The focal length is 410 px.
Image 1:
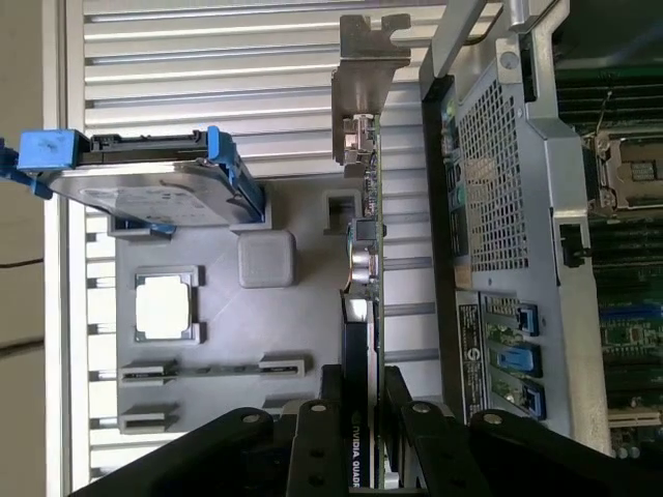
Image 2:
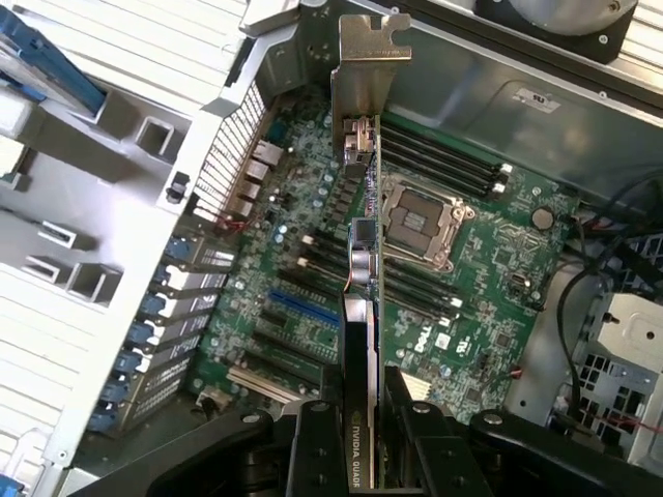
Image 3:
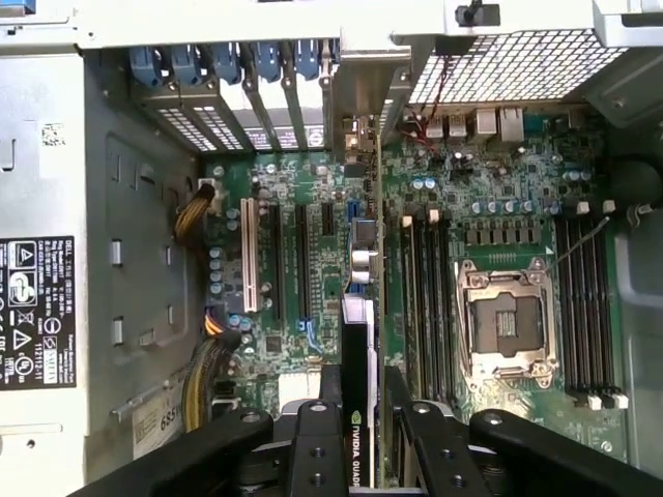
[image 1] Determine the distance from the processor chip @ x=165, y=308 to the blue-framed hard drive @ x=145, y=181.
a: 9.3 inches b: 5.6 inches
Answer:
b
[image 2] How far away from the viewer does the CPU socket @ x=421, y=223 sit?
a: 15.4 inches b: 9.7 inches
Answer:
a
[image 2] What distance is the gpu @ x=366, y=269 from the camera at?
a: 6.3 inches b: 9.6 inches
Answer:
a
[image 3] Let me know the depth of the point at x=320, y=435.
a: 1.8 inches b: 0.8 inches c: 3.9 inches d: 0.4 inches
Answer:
c
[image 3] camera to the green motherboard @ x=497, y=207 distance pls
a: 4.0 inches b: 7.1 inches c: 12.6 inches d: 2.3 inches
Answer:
c
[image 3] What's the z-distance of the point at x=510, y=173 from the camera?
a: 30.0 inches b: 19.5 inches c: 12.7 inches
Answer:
c
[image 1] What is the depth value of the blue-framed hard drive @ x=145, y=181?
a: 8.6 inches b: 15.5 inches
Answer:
a
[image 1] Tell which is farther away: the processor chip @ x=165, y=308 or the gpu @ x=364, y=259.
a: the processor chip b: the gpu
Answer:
a
